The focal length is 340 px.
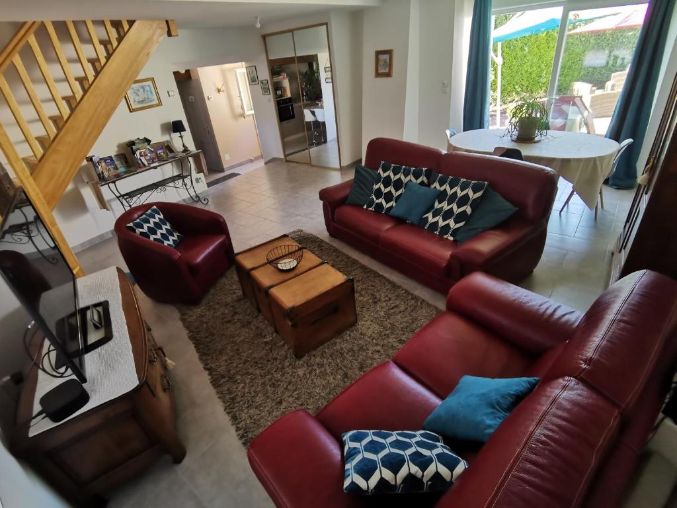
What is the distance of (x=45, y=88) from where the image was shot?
3.68 meters

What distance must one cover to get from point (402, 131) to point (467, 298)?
396 centimetres

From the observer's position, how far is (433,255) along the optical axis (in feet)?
8.39

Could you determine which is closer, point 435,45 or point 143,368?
point 143,368

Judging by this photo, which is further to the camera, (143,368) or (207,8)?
(207,8)

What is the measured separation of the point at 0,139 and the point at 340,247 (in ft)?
9.36

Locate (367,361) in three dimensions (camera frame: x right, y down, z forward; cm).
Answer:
(19, 69, 221)

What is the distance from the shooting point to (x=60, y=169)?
10.5 feet

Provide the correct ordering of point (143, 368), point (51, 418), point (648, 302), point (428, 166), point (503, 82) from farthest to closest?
point (503, 82), point (428, 166), point (143, 368), point (51, 418), point (648, 302)

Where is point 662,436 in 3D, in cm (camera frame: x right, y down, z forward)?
(138, 78, 147)

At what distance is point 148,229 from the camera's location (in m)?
2.85

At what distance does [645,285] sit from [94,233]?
5.18 meters

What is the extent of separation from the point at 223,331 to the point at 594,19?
17.9 feet

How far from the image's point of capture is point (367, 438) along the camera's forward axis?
1128 mm

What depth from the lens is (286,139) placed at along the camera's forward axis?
21.0ft

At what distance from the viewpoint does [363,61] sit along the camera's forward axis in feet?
17.3

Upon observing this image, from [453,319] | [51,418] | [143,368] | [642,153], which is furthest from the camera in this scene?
[642,153]

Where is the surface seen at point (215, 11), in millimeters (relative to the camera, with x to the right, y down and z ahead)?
(-1295, -2545, 3607)

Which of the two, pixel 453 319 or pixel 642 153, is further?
pixel 642 153

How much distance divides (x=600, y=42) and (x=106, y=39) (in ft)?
19.1

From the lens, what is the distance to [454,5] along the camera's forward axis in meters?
4.43

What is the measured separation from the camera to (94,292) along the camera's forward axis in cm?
205

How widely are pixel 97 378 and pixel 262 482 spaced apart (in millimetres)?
886
